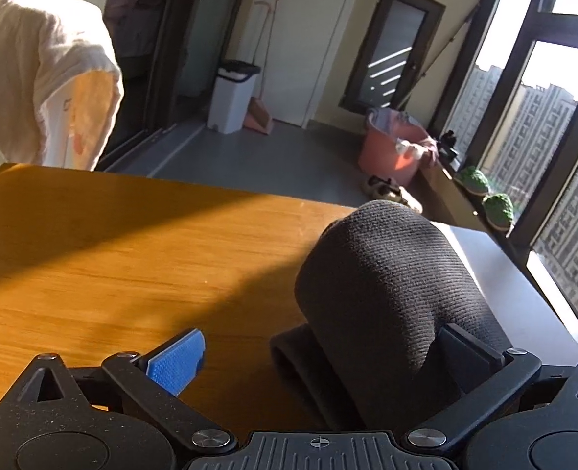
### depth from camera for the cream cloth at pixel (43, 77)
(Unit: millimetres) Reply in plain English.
The estimated depth of the cream cloth at pixel (43, 77) from the camera is 261 millimetres.

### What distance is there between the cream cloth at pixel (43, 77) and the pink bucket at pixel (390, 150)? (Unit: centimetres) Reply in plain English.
The cream cloth at pixel (43, 77) and the pink bucket at pixel (390, 150) sit about 182.1 centimetres from each other.

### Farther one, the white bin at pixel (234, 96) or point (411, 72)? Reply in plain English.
Between the white bin at pixel (234, 96) and point (411, 72), the greater distance from the camera belongs to point (411, 72).

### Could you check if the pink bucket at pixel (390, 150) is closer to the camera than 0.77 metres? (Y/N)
N

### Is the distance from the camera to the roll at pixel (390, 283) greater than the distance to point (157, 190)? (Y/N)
N

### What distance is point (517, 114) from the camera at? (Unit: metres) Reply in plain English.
The distance from the camera to point (517, 114) is 1.501 metres.

